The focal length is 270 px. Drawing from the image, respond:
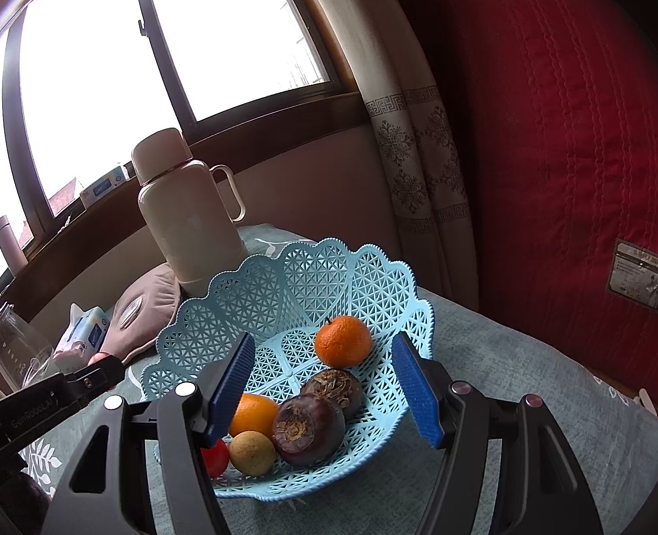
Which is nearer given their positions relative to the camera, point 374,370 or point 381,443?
point 381,443

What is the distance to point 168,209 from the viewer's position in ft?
0.965

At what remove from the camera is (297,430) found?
0.114 m

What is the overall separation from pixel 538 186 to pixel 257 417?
2.908ft

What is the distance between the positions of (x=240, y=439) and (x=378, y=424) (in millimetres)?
71

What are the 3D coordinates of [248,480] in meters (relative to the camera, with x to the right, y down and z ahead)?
(-0.041, 0.111, 0.099)

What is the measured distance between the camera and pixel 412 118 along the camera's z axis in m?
0.667

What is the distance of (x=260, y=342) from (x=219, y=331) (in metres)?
0.041

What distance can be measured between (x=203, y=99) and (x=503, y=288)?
120.1 cm

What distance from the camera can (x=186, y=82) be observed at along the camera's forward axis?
531 mm

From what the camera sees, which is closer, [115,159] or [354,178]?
[115,159]

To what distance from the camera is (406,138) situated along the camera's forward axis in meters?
0.684

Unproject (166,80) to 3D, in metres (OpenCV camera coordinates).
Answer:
(-0.441, -0.519, 0.484)

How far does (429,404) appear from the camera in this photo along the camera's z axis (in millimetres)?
70

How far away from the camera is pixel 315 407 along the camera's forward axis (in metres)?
0.119

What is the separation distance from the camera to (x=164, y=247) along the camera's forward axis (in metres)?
0.324

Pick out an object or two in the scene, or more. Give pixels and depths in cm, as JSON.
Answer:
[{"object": "small tan fruit", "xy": [251, 452], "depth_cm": 10.4}]

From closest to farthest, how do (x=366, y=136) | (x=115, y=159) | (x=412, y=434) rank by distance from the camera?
(x=412, y=434) → (x=115, y=159) → (x=366, y=136)
